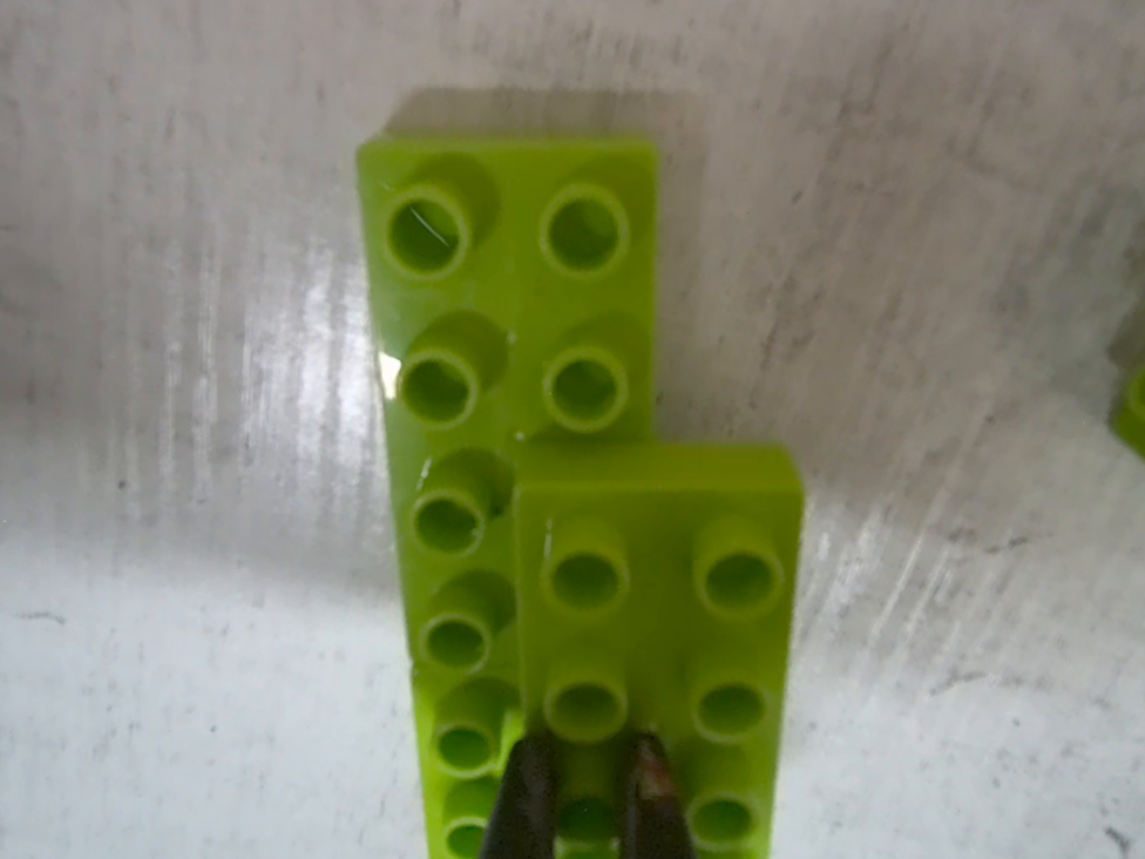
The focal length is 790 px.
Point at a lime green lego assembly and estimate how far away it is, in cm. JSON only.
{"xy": [597, 555], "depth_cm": 9.0}
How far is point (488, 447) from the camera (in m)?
0.095
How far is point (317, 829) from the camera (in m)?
0.127
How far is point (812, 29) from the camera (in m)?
0.090
